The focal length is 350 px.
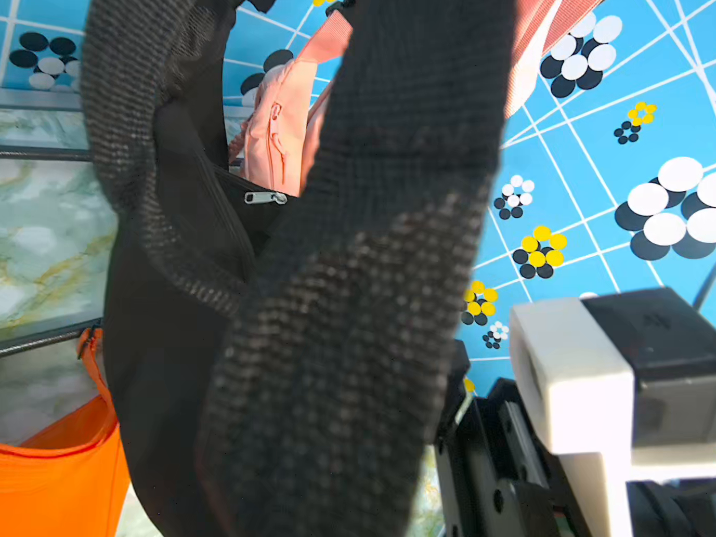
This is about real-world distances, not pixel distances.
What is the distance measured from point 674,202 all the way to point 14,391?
850 mm

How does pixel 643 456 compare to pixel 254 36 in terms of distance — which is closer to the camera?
pixel 643 456

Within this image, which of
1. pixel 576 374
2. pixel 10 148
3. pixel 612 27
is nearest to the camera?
pixel 576 374

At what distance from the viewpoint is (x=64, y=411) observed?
314 mm

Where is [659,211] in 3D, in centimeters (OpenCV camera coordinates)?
(46.4, -8.5, 57.6)

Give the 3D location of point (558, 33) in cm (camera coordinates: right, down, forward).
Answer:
(15.6, -17.4, 27.5)

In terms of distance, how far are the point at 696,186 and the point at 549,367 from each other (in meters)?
0.641

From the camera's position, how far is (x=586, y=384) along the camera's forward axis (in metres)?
0.096

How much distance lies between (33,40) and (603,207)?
2.712ft

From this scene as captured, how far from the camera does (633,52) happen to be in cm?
54.2

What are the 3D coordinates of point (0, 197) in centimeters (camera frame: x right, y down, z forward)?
(-36.1, -6.7, 32.0)

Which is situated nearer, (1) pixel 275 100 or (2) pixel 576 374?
(2) pixel 576 374

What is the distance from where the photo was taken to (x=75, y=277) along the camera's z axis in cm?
34.8

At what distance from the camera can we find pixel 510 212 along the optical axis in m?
0.704

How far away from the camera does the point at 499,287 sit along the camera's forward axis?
2.470 ft

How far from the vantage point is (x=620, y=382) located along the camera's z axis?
0.311 feet

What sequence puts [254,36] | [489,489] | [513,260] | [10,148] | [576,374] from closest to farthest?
[576,374] < [489,489] < [10,148] < [254,36] < [513,260]

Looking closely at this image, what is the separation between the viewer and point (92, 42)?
2.63 inches

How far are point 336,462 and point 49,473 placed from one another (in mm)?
332

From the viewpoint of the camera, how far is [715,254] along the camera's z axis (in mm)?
554

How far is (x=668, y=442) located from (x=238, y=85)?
63.3 centimetres

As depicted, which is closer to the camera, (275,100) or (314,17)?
(275,100)

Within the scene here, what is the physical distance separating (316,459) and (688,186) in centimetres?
71.1
